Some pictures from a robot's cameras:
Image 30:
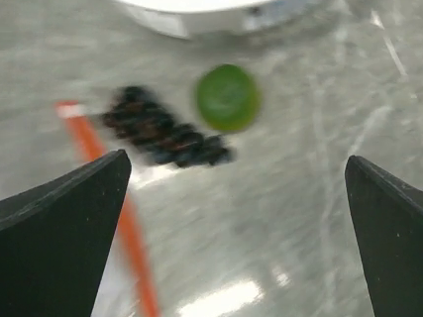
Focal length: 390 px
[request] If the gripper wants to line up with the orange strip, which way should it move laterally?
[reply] left
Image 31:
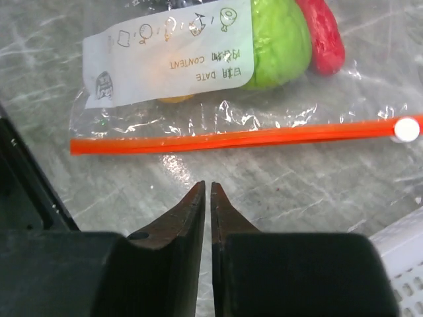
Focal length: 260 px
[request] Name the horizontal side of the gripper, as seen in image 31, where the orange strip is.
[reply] right
